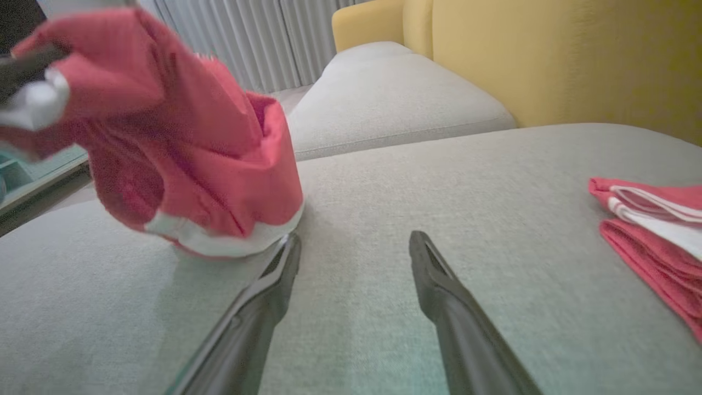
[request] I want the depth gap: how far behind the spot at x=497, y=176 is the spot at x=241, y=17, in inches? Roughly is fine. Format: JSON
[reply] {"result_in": 108}
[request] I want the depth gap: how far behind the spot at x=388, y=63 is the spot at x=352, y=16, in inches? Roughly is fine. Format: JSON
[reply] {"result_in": 46}
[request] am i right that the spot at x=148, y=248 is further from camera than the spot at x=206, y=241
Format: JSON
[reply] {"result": true}
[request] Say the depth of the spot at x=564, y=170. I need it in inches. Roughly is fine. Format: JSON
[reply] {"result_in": 10}
